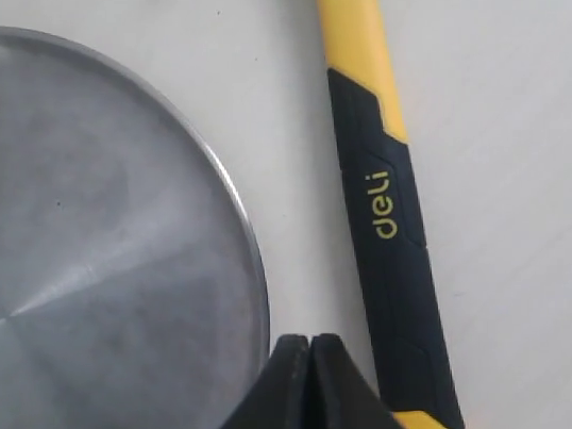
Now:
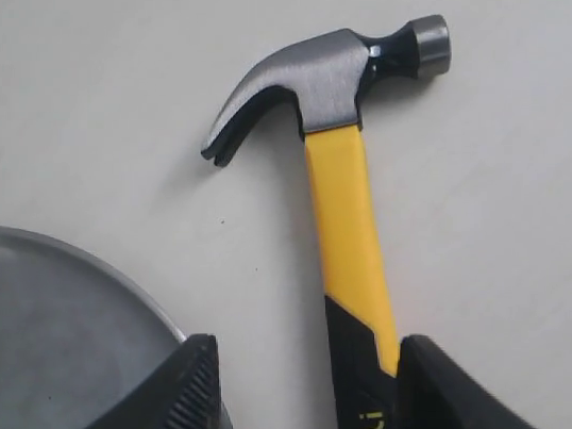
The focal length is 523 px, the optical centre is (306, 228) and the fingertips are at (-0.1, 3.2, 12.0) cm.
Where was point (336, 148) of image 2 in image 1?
out of view
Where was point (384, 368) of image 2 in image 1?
[388, 130]
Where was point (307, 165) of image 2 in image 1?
out of view
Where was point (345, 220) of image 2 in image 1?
out of view
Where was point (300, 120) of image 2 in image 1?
out of view
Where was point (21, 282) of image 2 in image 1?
[20, 85]
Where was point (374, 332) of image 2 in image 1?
[378, 96]
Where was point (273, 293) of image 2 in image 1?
[275, 82]
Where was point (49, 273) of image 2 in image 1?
[47, 72]
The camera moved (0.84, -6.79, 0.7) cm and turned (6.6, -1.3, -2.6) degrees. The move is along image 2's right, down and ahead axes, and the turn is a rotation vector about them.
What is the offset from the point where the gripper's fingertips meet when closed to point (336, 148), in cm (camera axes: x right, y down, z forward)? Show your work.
In image 1: out of view, so can't triangulate
Depth ≈ 21.5 cm
Right of the camera = (x - centre x) · depth / focal length = (336 - 306) · 21.5 / 523 = 1.2 cm
Down from the camera = (y - centre y) · depth / focal length = (148 - 228) · 21.5 / 523 = -3.3 cm
From the fingertips = (right, down, depth) - fingertips = (1.2, -3.3, 21.5) - (-0.1, 3.2, 12.0) = (1.3, -6.5, 9.5) cm
Between the fingers? no
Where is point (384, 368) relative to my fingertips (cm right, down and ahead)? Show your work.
In image 1: (388, 130)
Lens distortion: small
With the camera's turn undone = (388, 130) rotated by (-6.6, 1.3, 2.6) degrees = (402, 195)
Shift in y = 195 - 368 = -173 px
Pixels from centre = 195 - 228 = -33 px
Depth = (focal length · move down - pixels from centre · move ahead) / shift = (523 · (-6.79) - (-33) · 0.7) / (-173) = (-3551.17 - (-23.1)) / (-173) = -3528.07 / (-173) = 20.4 cm
Right of the camera = (x - centre x) · depth / focal length = (384 - 306) · 20.4 / 523 = 3.0 cm
Down from the camera = (y - centre y) · depth / focal length = (368 - 228) · 20.4 / 523 = 5.5 cm
From the fingertips = (right, down, depth) - fingertips = (3.0, 5.5, 20.4) - (-0.1, 3.2, 12.0) = (3.1, 2.3, 8.4) cm
Between the fingers? no
